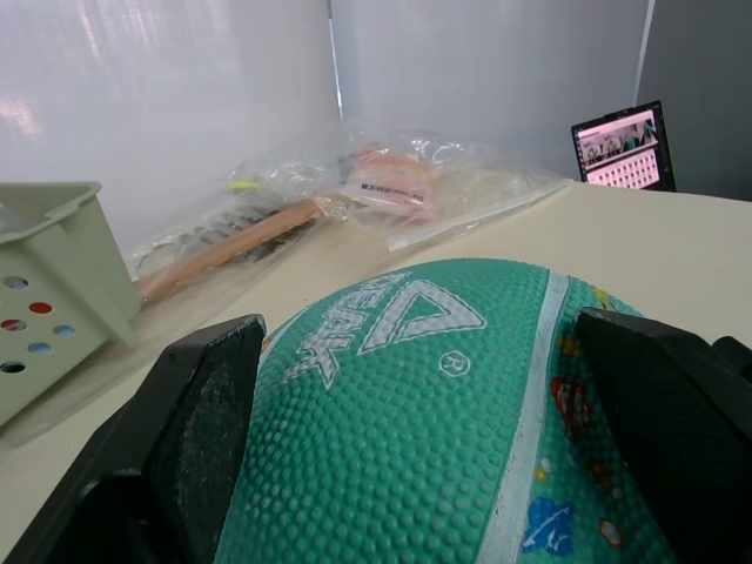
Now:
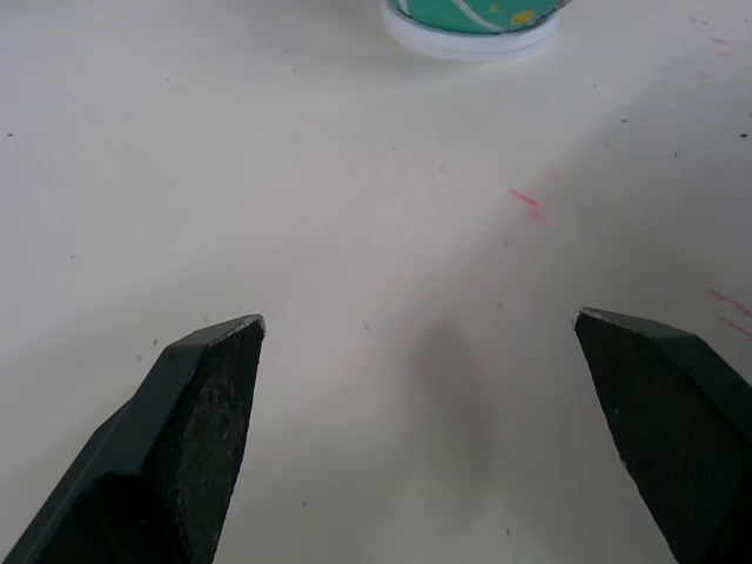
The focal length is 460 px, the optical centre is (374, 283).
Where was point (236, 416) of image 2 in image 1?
on the gripper
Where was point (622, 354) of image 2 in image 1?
on the gripper
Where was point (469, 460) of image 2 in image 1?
out of view
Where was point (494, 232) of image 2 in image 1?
out of view
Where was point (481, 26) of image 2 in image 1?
out of view
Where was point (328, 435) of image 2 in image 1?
out of view
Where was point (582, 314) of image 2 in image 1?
on the gripper
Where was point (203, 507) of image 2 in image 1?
on the gripper
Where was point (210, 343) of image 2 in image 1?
on the gripper
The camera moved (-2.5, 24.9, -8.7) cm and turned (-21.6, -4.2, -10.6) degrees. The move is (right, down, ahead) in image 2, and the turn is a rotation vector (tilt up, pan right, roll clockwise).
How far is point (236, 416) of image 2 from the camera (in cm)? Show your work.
In image 1: it moves with the camera, so can't triangulate
Depth ≈ 8.3 cm
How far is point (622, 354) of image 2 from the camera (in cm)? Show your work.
In image 1: it moves with the camera, so can't triangulate
Depth ≈ 8.4 cm
